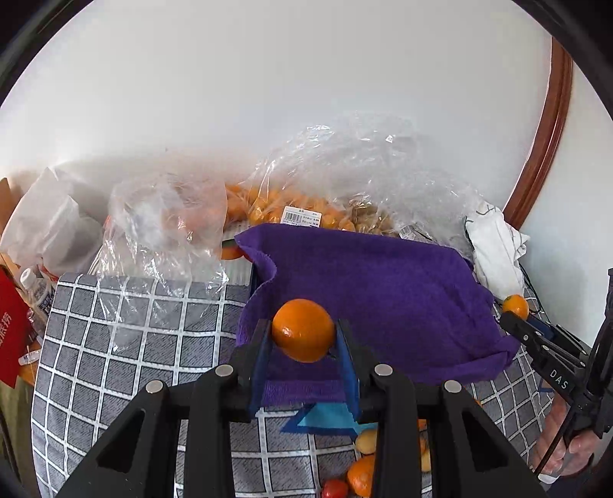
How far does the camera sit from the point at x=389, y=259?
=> 0.335 m
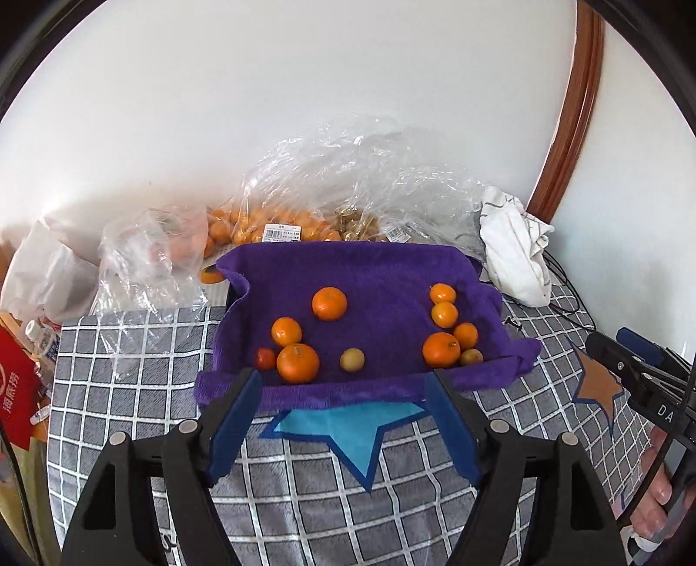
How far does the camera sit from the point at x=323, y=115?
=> 0.350 m
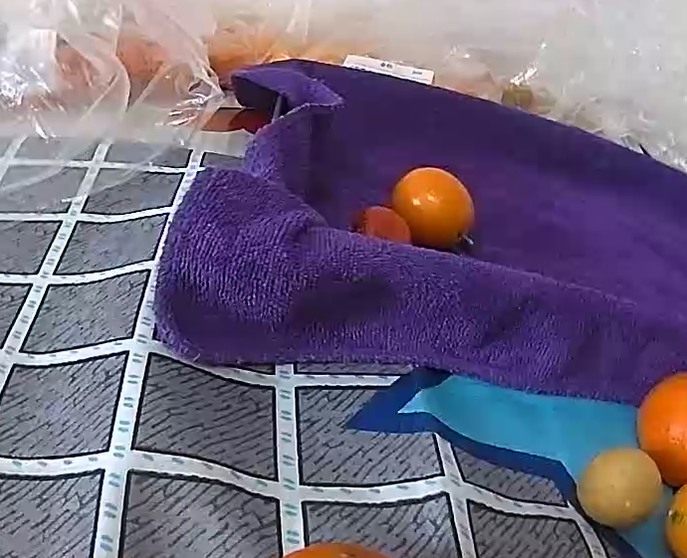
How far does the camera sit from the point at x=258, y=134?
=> 0.217 m
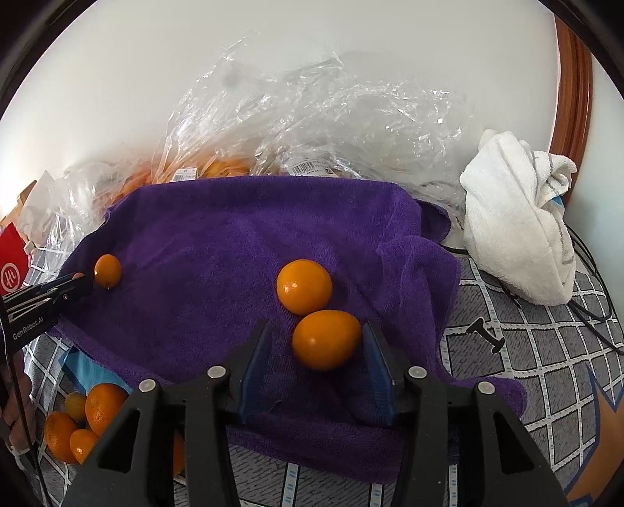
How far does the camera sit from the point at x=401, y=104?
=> 0.214 m
